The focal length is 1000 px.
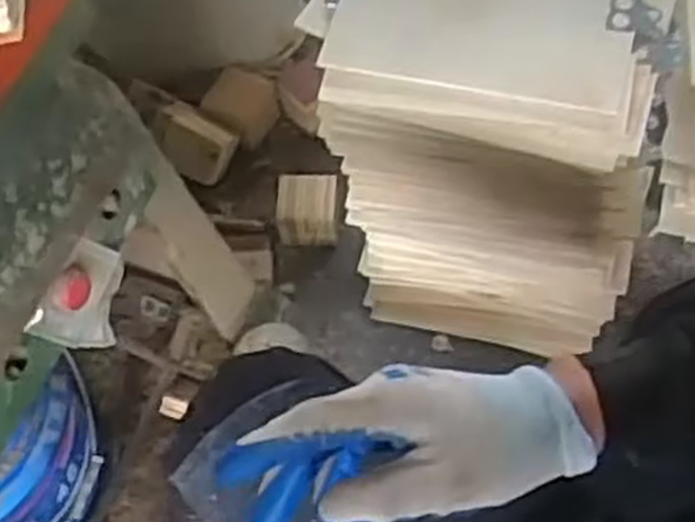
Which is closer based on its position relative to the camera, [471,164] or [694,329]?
[694,329]

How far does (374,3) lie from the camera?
105.6 centimetres

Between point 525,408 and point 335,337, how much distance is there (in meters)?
1.008

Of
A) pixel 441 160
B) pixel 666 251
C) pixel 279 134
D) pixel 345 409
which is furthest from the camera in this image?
pixel 279 134

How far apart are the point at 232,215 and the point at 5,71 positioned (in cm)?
92.9

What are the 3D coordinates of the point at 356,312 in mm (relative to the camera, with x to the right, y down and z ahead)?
(13, 77, 1497)

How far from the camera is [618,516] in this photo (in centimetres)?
65.9

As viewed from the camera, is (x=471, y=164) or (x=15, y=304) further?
(x=471, y=164)

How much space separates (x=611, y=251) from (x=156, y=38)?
80.3cm

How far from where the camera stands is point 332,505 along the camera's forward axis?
472 mm

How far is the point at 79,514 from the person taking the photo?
1.249 metres

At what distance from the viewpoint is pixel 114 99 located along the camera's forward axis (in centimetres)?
100.2

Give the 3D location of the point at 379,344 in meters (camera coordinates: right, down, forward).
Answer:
(0.047, 0.123, 1.476)

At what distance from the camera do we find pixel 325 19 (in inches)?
41.92

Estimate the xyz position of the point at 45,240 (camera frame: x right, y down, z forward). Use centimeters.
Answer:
(-21.5, -1.5, 70.7)

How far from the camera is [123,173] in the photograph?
765 millimetres

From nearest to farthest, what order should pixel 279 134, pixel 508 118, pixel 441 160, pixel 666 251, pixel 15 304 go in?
pixel 15 304, pixel 508 118, pixel 441 160, pixel 666 251, pixel 279 134

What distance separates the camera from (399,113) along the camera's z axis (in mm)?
1006

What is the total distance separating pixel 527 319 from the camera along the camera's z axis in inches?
55.76

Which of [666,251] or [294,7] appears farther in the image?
[294,7]

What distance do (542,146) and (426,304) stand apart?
492mm

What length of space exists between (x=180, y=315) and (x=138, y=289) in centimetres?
7.2

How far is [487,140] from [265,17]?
2.436 ft
